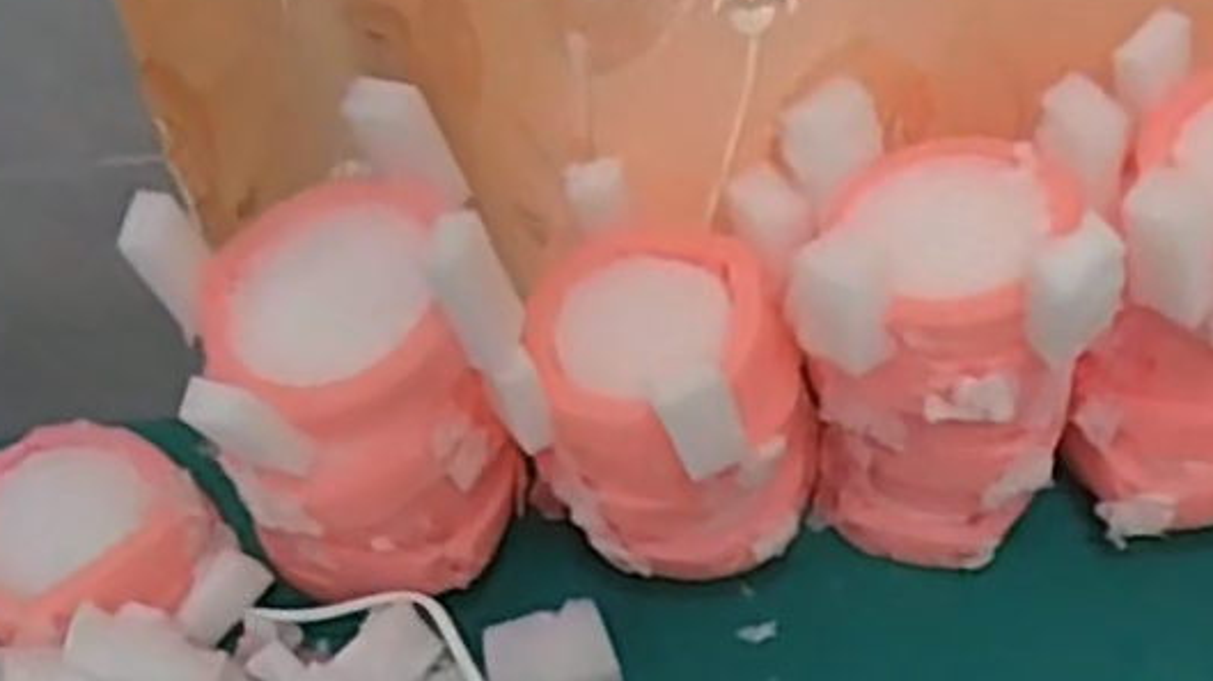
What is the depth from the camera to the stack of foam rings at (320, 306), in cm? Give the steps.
Edge pixels: (342, 96), (503, 536)
True span across the line of sight: about 18.1 cm
Span in the image = sqrt((503 - 342)^2 + (536 - 96)^2) = 469 px
Focal length: about 1540 px
Depth = focal length * true span / span in the image = 1540 * 18.1 / 469 = 59.4 cm
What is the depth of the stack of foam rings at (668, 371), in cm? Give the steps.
Edge pixels: (613, 160), (645, 576)
True span across the line of sight: about 16.8 cm
Span in the image = sqrt((645 - 613)^2 + (576 - 160)^2) = 417 px
Depth = focal length * true span / span in the image = 1540 * 16.8 / 417 = 62.0 cm
